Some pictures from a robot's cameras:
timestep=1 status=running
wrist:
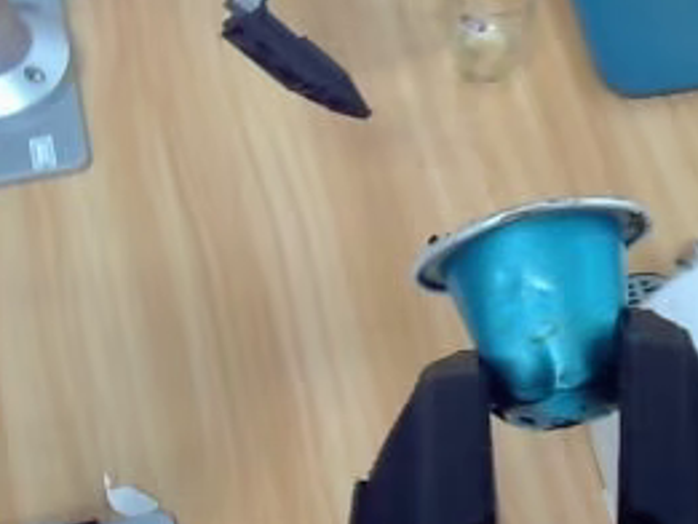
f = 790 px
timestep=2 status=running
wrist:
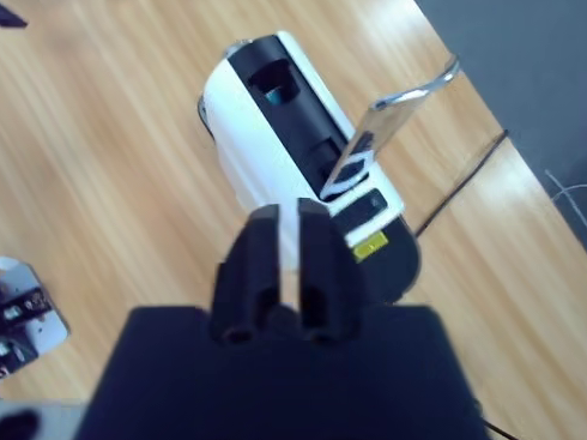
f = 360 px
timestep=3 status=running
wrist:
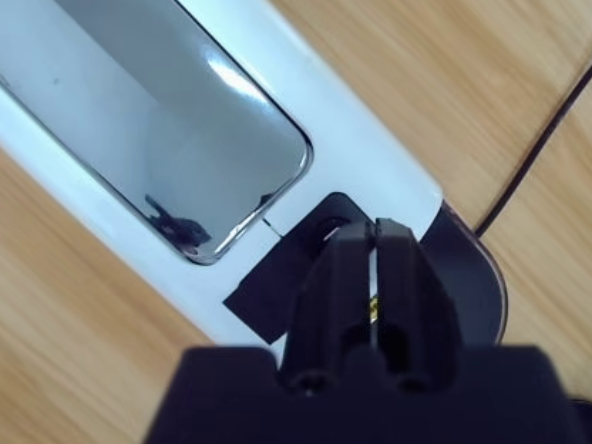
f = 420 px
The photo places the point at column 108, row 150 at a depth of 125 mm.
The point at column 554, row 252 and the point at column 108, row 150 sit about 335 mm from each other.
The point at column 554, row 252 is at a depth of 325 mm.
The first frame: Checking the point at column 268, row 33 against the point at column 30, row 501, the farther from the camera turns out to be the point at column 30, row 501.
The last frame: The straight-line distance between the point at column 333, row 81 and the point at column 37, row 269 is 310 mm.
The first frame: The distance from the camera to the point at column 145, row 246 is 601 mm.
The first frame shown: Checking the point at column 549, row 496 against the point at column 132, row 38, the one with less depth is the point at column 549, row 496.
